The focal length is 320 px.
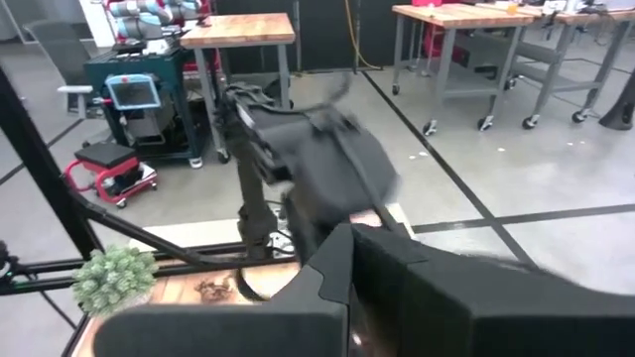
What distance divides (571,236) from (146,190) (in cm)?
284.9

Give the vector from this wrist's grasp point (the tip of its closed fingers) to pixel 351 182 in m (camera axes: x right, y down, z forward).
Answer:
(0.012, -0.017, 0.110)

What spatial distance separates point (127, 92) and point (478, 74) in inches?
128.91

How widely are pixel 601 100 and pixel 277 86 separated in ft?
11.684

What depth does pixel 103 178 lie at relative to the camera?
2.076m

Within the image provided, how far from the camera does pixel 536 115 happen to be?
10.315ft

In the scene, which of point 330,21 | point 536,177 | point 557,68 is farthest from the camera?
point 330,21

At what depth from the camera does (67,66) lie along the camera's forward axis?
2440 mm

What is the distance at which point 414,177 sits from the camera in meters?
2.500

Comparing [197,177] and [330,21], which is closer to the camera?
[197,177]

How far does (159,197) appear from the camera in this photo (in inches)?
89.89

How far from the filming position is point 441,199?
2.244 m

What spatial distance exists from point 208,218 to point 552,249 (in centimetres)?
208.4

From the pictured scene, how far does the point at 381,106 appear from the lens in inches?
145.20

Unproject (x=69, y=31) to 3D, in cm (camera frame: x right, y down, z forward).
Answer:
(-201.3, -120.9, 257.2)

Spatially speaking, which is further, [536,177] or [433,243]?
[536,177]

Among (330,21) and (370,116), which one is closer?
(370,116)

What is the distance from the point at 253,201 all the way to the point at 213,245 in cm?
24.7

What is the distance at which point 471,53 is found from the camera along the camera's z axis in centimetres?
346.8

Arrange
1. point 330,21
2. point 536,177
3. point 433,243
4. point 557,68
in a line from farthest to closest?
point 330,21 → point 557,68 → point 536,177 → point 433,243

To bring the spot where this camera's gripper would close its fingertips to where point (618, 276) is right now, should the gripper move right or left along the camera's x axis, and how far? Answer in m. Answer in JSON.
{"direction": "right", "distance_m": 1.566}

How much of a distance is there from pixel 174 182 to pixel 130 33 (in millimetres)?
1075

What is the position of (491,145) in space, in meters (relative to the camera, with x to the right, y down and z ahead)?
(1.564, -0.318, 2.886)

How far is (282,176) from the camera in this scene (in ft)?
0.913

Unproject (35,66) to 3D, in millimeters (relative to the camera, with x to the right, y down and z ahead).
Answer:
(-4422, -1772, 4960)

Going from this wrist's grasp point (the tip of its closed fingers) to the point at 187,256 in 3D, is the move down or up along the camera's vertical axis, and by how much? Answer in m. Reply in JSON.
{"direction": "down", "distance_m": 0.158}

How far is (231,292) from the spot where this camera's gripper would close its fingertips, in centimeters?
68.8
